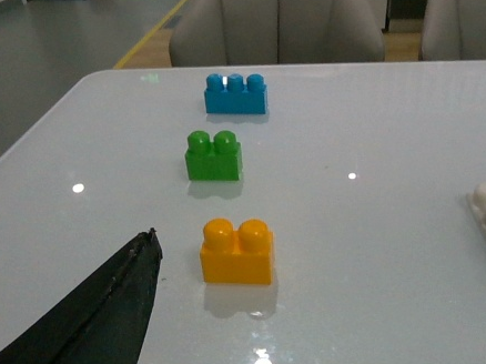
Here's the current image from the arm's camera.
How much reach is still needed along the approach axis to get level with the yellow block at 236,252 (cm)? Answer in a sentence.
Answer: Only counting the approach direction, the yellow block at 236,252 is forward of the fingertip plane by 20.9 cm.
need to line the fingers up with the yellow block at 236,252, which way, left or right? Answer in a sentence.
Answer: Relative to the end effector, the yellow block at 236,252 falls on the left.
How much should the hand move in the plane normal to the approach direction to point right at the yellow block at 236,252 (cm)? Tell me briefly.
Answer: Go 5.2 cm left and 22.0 cm down.
